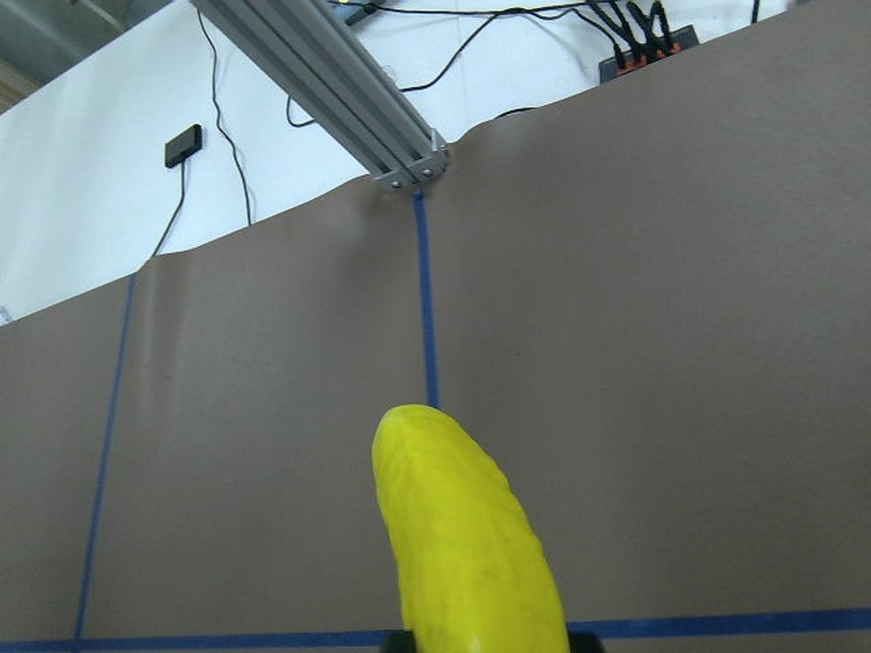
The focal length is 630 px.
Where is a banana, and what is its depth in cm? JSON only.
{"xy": [479, 592], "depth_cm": 13.5}
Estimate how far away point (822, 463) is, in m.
0.349
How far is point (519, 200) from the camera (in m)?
0.509
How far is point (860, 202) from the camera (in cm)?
38.6
